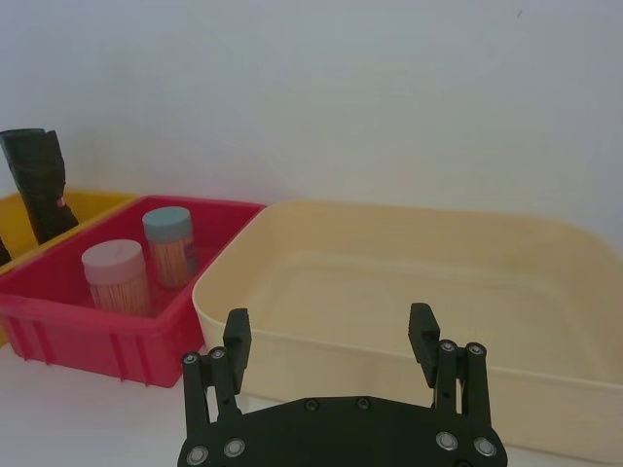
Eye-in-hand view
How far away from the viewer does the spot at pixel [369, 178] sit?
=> In this image, the depth of the spot at pixel [369, 178] is roughly 42.0cm.
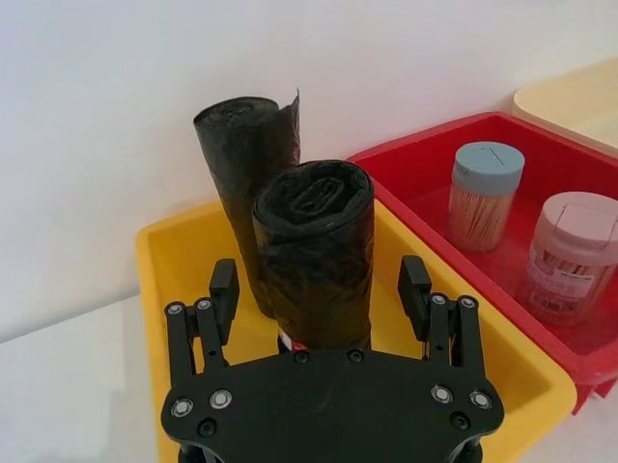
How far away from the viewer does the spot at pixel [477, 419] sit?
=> In this image, the depth of the spot at pixel [477, 419] is roughly 10.1cm.
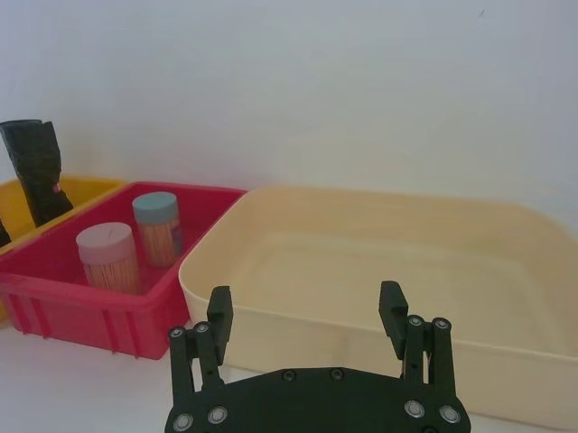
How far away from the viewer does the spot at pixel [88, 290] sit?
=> In this image, the depth of the spot at pixel [88, 290] is roughly 27.0cm.
